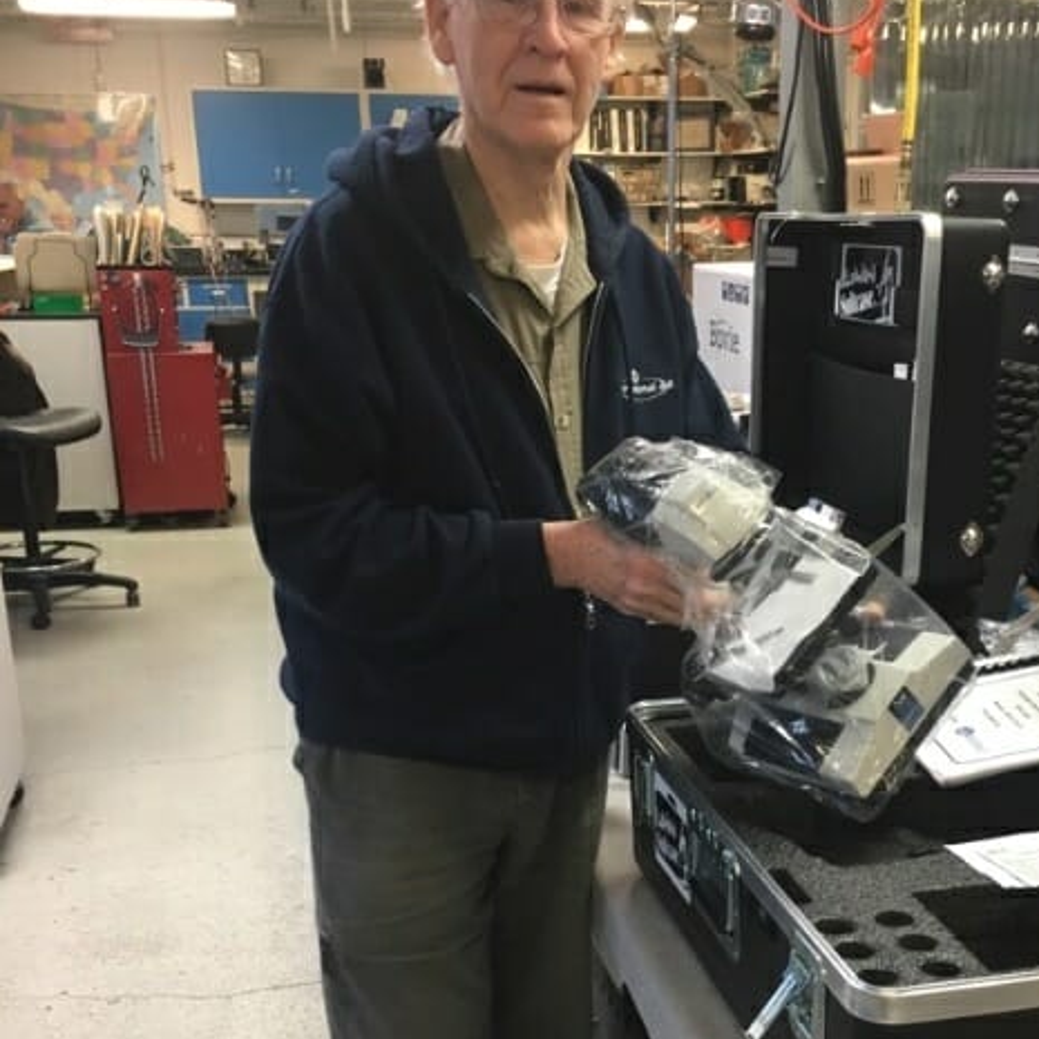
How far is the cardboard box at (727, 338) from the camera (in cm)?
274.5
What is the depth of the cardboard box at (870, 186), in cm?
324.2
